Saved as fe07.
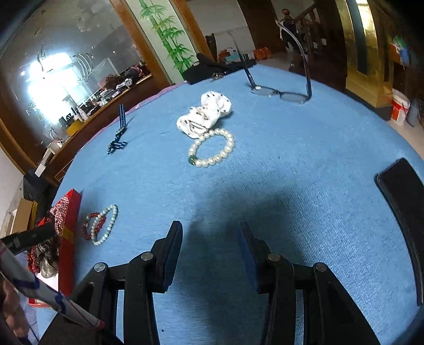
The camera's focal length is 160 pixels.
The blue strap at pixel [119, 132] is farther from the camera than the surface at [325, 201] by 12.0 inches.
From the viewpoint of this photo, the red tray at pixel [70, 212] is 9.7 inches away.
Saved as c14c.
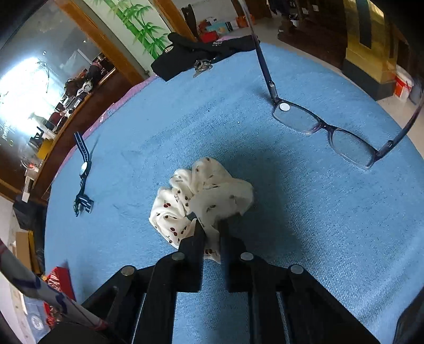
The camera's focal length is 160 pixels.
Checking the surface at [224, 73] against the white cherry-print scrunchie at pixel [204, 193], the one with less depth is the white cherry-print scrunchie at pixel [204, 193].
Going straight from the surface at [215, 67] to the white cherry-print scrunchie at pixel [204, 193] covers 11.1 inches.
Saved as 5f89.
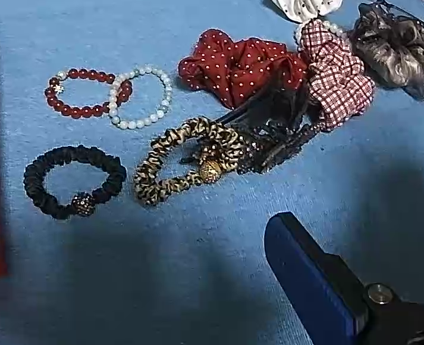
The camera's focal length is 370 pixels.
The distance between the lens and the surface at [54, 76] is 10.5 inches.
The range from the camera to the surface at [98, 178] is 8.5 inches.
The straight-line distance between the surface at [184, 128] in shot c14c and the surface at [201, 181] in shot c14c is 4.5 inches.
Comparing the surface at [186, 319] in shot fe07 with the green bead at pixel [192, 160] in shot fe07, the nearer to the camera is the surface at [186, 319] in shot fe07.
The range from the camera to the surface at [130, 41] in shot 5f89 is 12.0 inches.
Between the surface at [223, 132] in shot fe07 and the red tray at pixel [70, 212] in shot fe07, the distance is 13.5 inches.
